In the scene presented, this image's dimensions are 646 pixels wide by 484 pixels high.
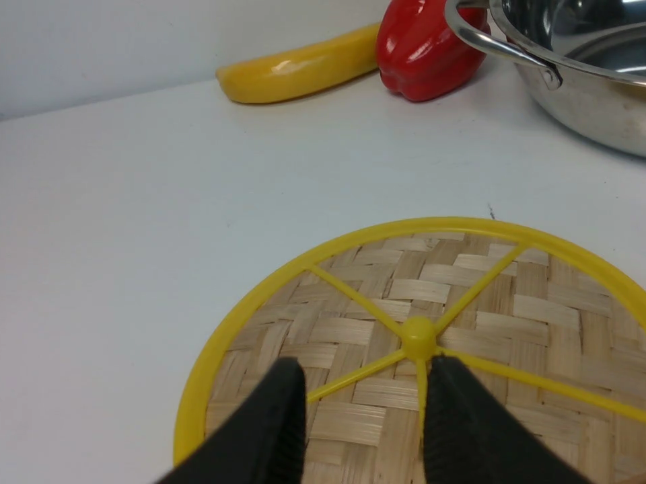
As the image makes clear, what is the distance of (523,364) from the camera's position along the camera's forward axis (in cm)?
23.5

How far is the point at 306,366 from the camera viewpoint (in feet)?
0.840

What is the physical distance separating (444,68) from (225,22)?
201mm

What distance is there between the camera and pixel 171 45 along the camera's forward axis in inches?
20.80

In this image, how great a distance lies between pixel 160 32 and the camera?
0.520 meters

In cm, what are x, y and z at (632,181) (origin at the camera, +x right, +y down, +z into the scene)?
(17.8, -3.5, 34.4)

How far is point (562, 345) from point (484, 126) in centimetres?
21.0

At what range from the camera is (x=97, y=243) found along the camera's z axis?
0.393m

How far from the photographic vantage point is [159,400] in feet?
0.957

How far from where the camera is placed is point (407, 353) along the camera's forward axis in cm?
24.3

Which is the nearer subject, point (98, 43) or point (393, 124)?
point (393, 124)

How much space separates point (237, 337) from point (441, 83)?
0.249 m

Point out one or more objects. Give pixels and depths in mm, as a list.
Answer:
- lid (451,336): 249 mm

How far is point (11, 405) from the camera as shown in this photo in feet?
1.007

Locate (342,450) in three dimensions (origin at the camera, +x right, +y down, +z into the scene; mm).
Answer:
(7, 77, 224)

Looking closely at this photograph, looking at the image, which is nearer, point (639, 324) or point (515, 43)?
point (639, 324)

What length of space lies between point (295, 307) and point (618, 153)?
223mm

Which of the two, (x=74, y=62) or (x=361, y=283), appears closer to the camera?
(x=361, y=283)
